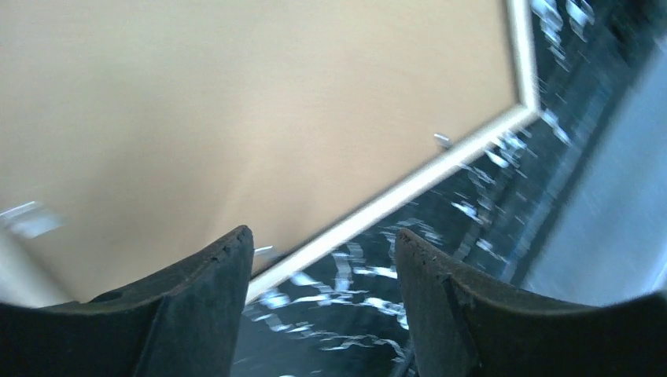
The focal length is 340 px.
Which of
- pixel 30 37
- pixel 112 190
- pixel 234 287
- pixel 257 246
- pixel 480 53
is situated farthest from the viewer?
pixel 480 53

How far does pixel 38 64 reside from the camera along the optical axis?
18.4 cm

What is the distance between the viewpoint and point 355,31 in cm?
25.4

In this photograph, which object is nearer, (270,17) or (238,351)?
(270,17)

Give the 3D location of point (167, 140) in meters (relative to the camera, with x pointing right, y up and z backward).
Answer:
(-0.103, 0.033, -0.218)

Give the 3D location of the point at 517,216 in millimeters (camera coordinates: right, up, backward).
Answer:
(231, -30, -410)

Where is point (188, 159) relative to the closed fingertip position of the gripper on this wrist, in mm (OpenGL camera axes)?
(-90, 40, -76)

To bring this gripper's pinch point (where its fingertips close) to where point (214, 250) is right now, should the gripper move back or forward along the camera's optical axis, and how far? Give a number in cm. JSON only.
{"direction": "back", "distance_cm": 3.9}

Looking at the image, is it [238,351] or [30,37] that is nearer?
[30,37]

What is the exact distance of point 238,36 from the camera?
0.723 feet

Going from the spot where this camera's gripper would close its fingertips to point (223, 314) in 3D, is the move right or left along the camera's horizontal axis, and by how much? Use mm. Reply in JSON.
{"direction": "left", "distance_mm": 31}

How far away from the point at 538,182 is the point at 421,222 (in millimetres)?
182

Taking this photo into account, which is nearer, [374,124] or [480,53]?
[374,124]

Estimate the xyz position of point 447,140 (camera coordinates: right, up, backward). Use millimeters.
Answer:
(111, 48, -315)

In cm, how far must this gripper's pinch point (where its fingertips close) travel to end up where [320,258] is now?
15.6

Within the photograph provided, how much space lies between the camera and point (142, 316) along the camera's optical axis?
6.1 centimetres

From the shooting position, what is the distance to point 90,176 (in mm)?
208

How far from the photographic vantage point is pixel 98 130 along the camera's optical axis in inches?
8.01

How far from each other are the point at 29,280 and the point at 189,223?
9.9 centimetres

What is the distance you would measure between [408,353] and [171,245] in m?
0.291

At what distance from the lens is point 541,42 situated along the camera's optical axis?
1.147 ft

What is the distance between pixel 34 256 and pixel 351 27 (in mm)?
261

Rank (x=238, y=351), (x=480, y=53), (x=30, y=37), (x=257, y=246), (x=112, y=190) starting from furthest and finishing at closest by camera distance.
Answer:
(x=480, y=53) > (x=238, y=351) > (x=257, y=246) > (x=112, y=190) > (x=30, y=37)

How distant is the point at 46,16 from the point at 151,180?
102 millimetres

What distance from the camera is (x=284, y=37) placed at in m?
0.233

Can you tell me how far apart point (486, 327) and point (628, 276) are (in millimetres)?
752

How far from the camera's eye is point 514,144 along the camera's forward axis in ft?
1.224
